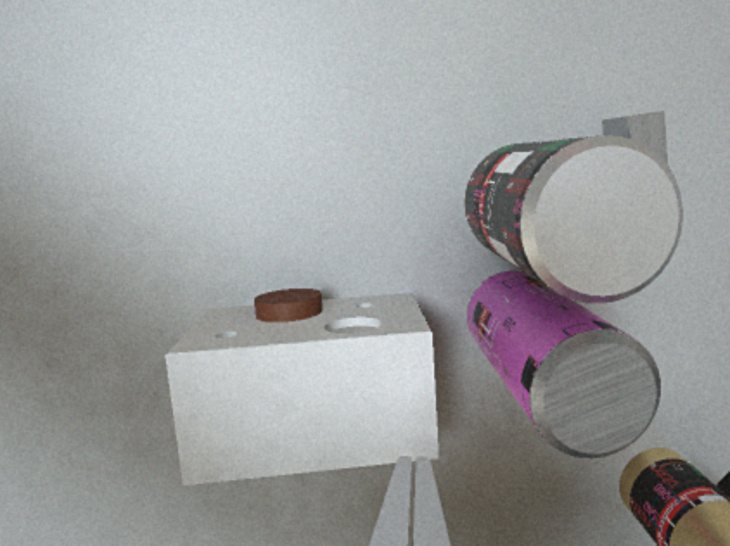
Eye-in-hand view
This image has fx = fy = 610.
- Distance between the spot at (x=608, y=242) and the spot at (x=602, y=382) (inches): 2.1
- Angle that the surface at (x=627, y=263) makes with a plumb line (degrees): 90
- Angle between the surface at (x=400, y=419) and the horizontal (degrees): 0
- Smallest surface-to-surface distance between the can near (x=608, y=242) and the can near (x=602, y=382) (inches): 0.3
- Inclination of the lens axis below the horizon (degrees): 79
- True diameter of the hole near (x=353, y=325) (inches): 1.1
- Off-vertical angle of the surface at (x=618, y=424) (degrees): 90
